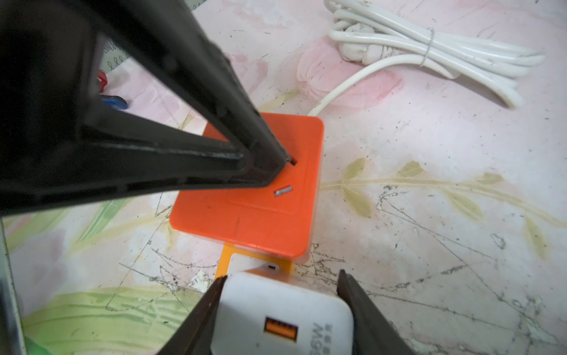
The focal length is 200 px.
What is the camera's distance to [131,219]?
190mm

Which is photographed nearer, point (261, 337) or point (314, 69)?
point (261, 337)

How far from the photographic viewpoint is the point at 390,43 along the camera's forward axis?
19.4cm

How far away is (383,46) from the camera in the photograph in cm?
20.1

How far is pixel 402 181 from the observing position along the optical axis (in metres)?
0.167

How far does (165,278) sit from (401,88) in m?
0.272

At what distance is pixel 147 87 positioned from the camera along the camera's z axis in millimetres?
256

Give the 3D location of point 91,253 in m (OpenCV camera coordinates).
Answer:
(-0.175, 0.068, 0.184)

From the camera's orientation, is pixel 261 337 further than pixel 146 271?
No

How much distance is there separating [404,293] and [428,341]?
0.088ft

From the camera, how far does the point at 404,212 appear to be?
0.158 m

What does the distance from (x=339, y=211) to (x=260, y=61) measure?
190 mm

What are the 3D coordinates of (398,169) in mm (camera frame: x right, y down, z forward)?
(102, -3, 171)

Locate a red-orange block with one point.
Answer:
(254, 200)

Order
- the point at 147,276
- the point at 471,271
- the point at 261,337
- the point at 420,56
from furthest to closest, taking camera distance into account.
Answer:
1. the point at 420,56
2. the point at 147,276
3. the point at 471,271
4. the point at 261,337

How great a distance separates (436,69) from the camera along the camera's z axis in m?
0.192

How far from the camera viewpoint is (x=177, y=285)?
162 mm

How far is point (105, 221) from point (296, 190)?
0.205 meters
